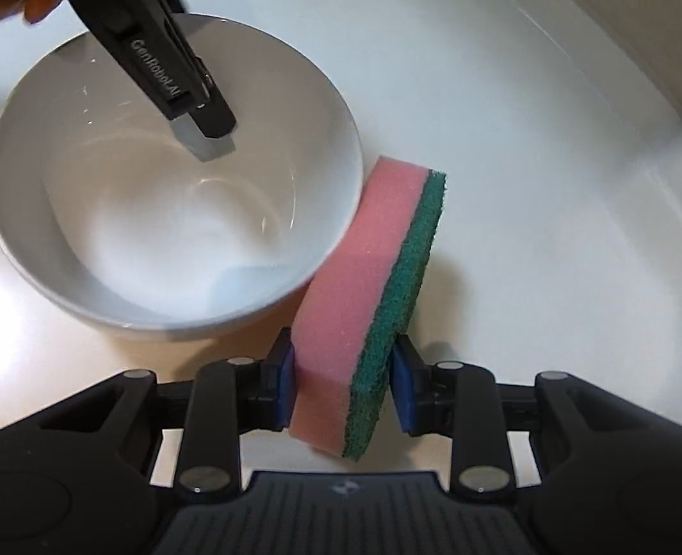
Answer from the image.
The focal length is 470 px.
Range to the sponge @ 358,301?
roughly 137 mm

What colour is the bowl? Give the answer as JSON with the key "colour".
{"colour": "white"}

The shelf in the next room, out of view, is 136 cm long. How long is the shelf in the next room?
The shelf in the next room is 136 cm long.

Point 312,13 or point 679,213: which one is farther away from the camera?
point 312,13

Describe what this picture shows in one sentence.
A black gripper holds a pink and green sponge against the outside of a white bowl, while another black gripper reaches over the bowl from the top.

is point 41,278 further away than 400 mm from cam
no

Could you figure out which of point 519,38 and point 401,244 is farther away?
point 519,38

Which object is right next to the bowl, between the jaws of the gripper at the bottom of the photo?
The sponge

